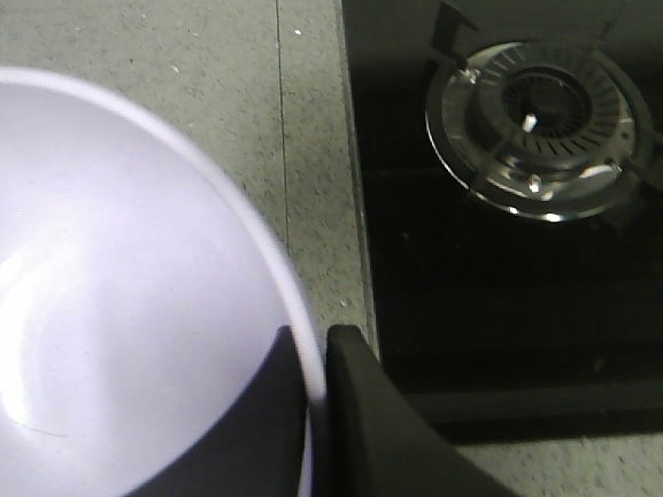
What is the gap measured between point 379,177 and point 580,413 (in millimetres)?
211

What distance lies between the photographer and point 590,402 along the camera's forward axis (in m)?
0.376

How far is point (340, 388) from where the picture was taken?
9.4 centimetres

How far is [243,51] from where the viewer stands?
0.497 metres

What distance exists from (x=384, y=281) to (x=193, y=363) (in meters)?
0.264

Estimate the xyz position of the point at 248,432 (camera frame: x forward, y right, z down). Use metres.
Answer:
(0.079, -0.011, 0.025)

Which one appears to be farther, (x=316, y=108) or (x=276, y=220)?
(x=316, y=108)

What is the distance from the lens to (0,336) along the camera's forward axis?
16.0 cm

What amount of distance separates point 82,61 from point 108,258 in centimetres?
40.6

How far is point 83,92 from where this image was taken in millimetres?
123

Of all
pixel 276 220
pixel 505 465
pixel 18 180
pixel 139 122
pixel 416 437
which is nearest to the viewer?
pixel 416 437

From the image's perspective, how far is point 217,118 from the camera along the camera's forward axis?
467 mm

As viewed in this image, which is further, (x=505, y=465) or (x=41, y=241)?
(x=505, y=465)

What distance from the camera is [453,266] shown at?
0.412 meters

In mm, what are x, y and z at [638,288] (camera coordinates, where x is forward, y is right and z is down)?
(406, 212, 27)

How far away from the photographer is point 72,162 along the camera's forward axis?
14.2cm

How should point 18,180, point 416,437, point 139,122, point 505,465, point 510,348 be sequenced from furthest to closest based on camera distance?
point 510,348 > point 505,465 > point 18,180 > point 139,122 > point 416,437

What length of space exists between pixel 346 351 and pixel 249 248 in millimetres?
44

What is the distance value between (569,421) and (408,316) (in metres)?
0.117

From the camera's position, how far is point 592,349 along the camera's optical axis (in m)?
0.389

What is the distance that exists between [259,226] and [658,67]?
1.602 feet

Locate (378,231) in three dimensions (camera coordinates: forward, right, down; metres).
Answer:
(0.423, 0.035, -0.013)

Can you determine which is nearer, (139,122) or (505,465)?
(139,122)
